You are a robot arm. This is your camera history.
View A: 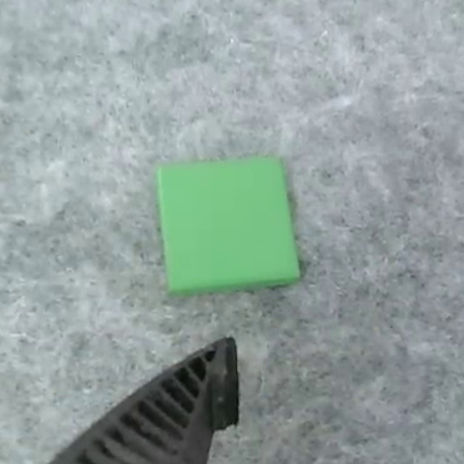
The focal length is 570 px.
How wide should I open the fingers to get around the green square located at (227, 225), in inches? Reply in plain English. Around 1.4 inches, I'd say.
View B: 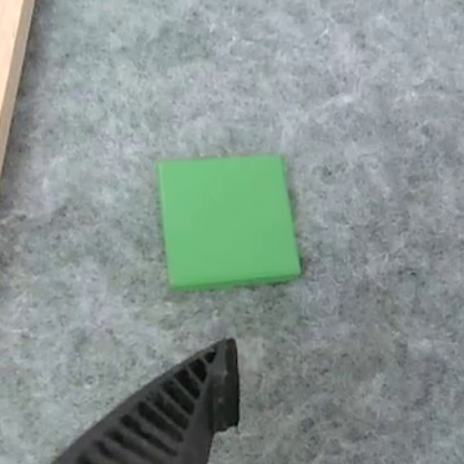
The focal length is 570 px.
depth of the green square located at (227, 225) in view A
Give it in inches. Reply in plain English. I'd say 6.1 inches.
